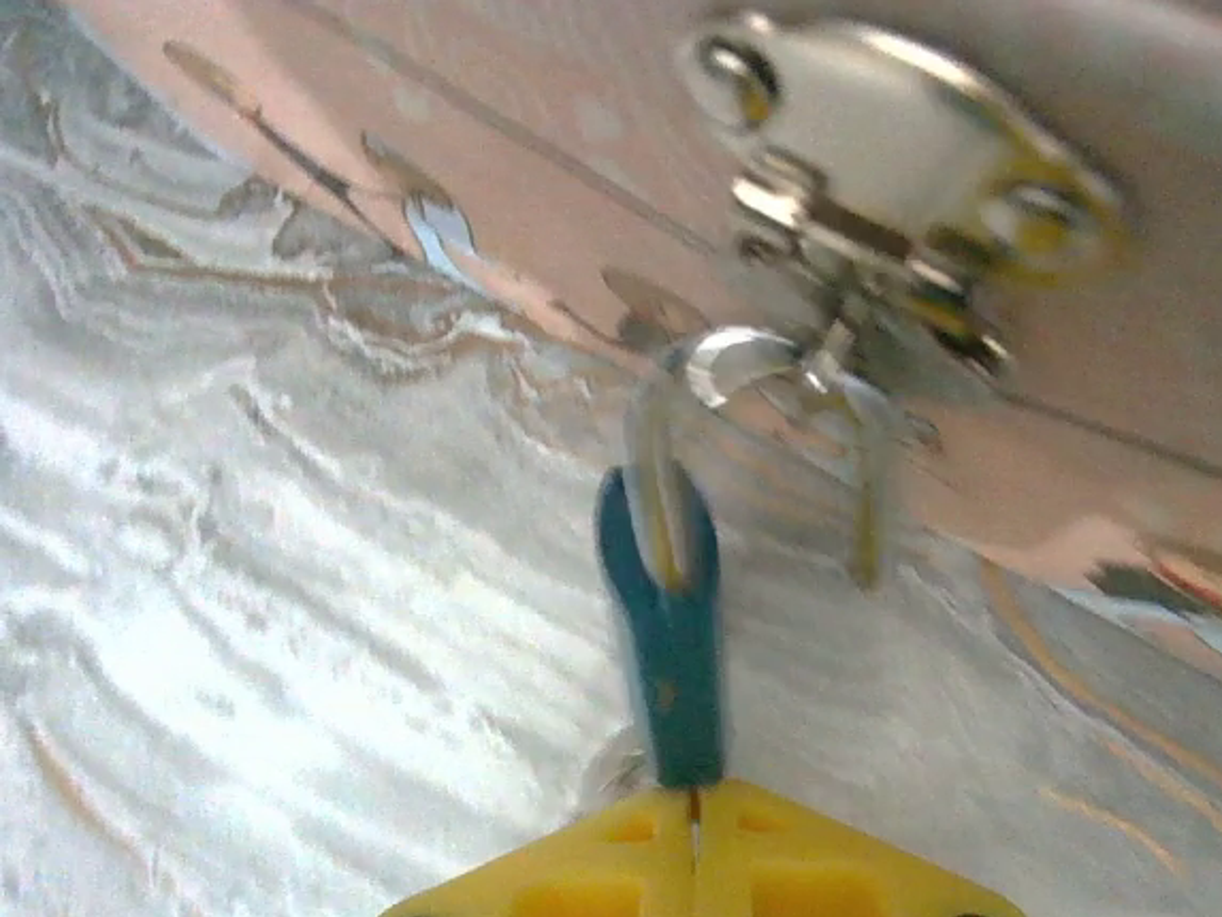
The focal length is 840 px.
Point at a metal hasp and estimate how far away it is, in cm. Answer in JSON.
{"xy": [898, 182], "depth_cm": 5.0}
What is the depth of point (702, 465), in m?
0.114
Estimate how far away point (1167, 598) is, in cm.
8.7
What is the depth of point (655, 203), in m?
0.068
